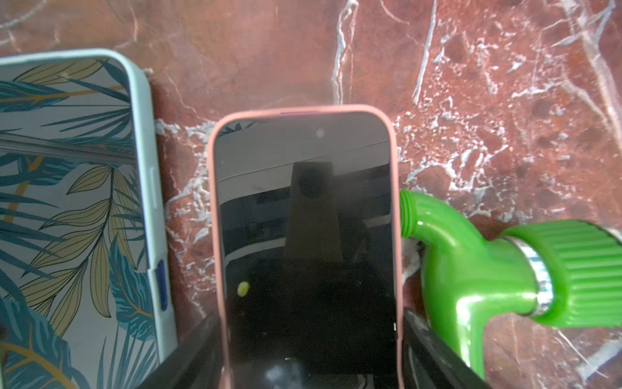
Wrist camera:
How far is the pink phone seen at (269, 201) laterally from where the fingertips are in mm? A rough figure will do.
17 to the left
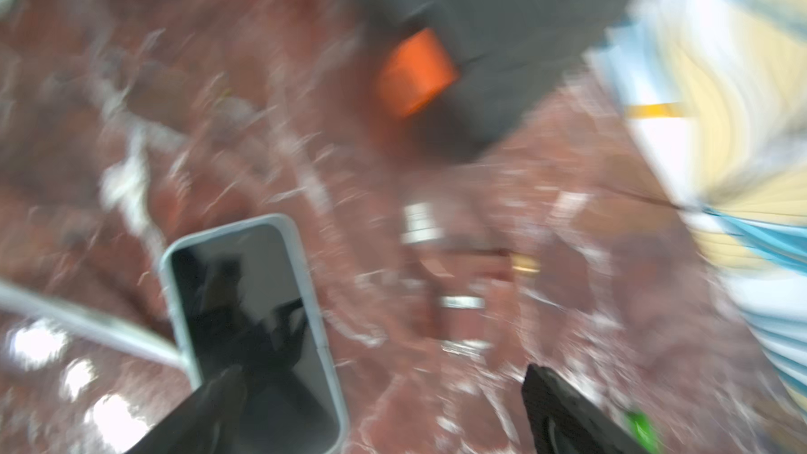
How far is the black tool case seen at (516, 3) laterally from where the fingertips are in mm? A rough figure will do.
102 to the right
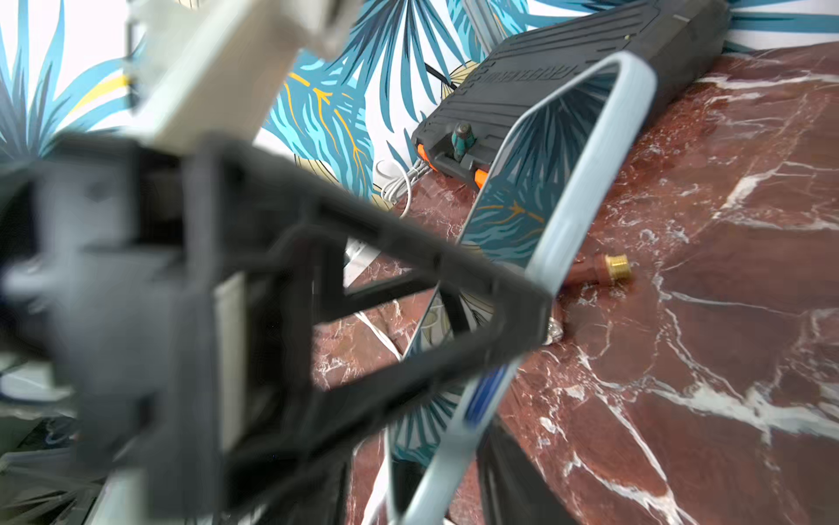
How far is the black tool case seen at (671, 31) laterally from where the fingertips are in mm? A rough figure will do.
252 to the right
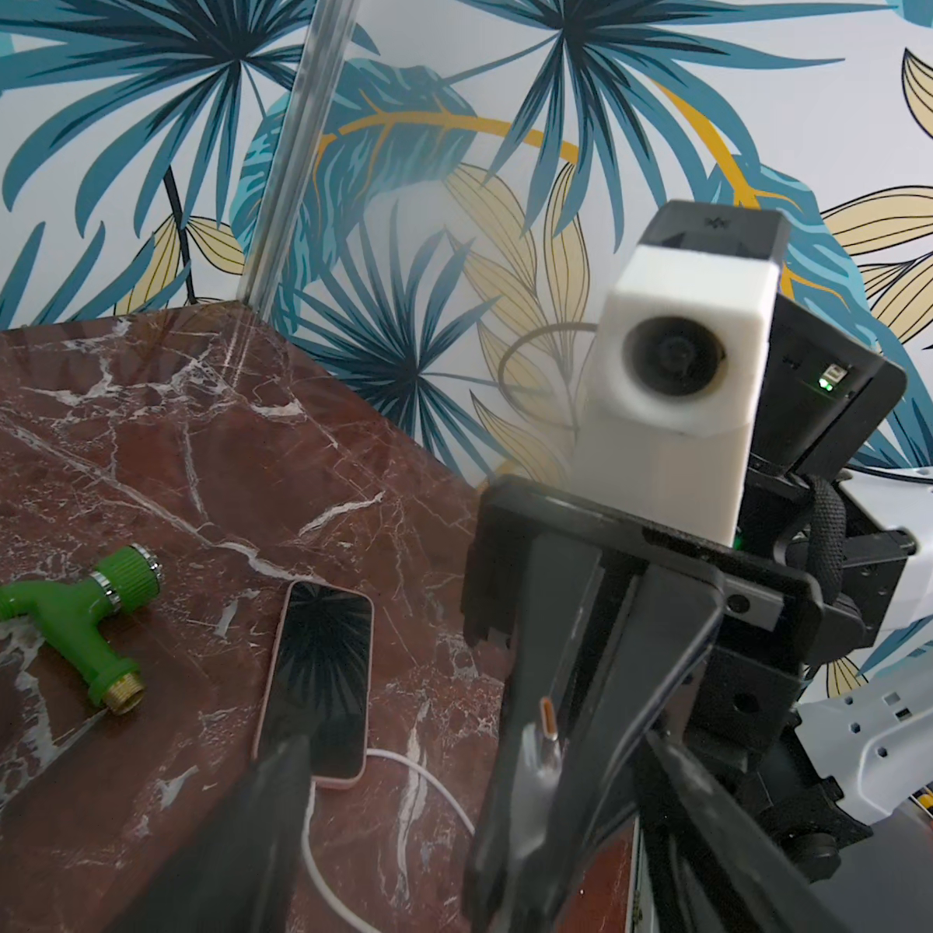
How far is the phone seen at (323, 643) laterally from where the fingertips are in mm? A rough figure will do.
114 to the left
